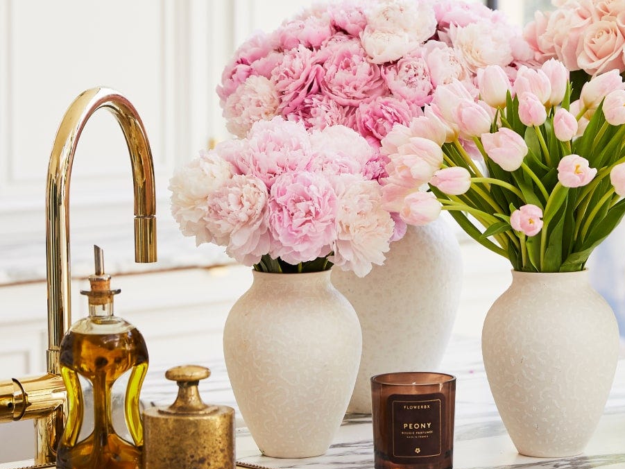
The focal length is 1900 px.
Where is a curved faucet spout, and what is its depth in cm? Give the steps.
Location: (61, 202)
Endpoints: (49, 372), (117, 93)
Size in the image = sqrt((117 - 49)^2 + (372 - 93)^2) = 287 px
Physical size: about 28.8 cm
Depth = focal length * physical size / size in the image = 1900 * 28.8 / 287 = 190.7 cm
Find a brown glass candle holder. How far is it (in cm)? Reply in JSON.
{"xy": [413, 424], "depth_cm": 183.1}
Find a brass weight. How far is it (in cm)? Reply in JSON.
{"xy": [189, 448], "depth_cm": 169.0}
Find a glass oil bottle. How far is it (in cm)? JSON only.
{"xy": [100, 367], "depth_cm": 173.0}
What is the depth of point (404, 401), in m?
1.826
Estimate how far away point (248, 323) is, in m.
1.895
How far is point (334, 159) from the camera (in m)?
1.872
